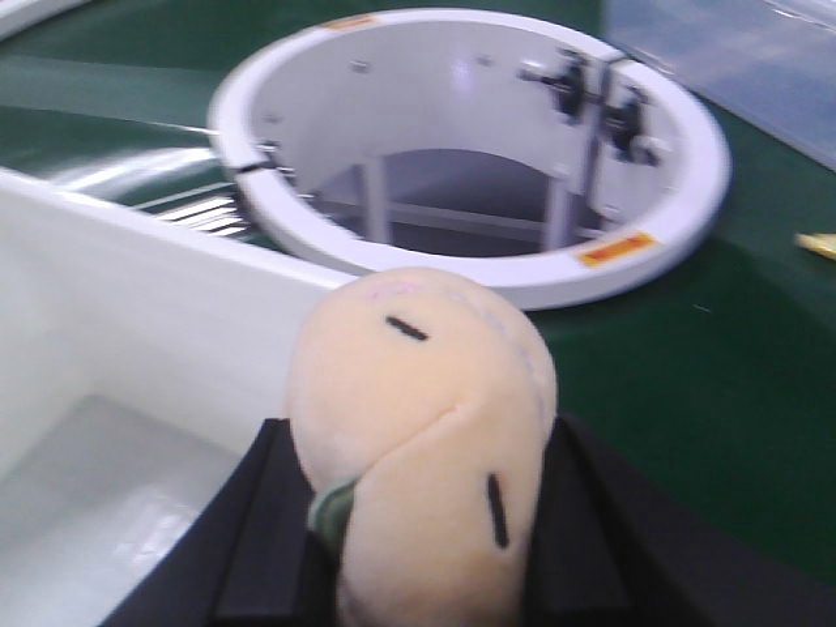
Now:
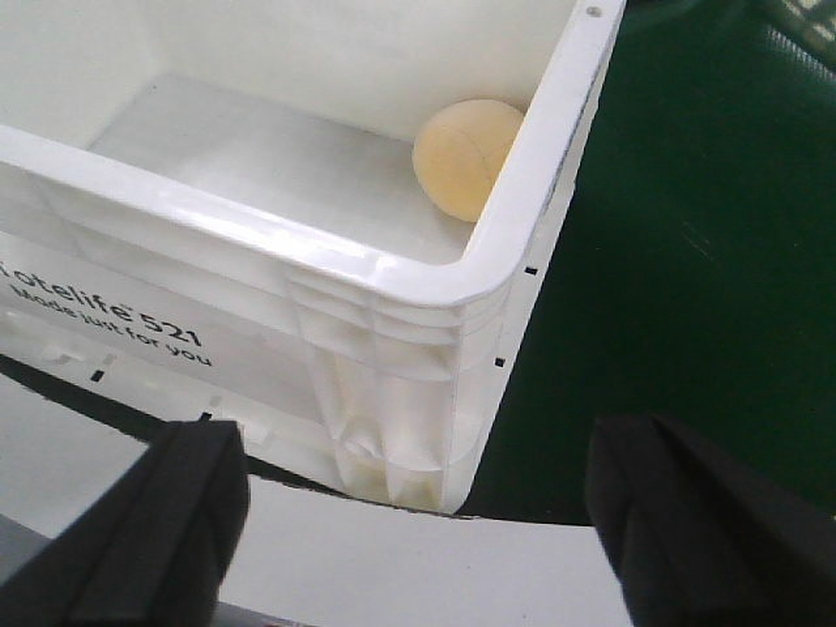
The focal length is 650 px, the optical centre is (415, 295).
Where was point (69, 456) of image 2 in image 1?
out of view
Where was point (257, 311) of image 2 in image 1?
out of view
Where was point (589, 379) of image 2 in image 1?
out of view
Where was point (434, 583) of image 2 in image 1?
out of view
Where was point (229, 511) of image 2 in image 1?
on the gripper
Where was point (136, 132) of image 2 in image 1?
[46, 474]
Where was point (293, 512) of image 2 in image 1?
out of view
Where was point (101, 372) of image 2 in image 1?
out of view
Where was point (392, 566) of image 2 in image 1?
out of view
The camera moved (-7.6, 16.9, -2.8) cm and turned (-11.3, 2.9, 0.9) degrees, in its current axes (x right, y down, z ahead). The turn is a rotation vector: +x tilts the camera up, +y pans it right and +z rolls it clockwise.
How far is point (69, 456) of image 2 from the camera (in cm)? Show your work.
Match in image 1: out of view, so can't triangulate
Estimated depth ≈ 34.8 cm
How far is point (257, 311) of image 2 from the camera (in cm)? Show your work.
Match in image 1: out of view, so can't triangulate
Estimated depth ≈ 22.7 cm
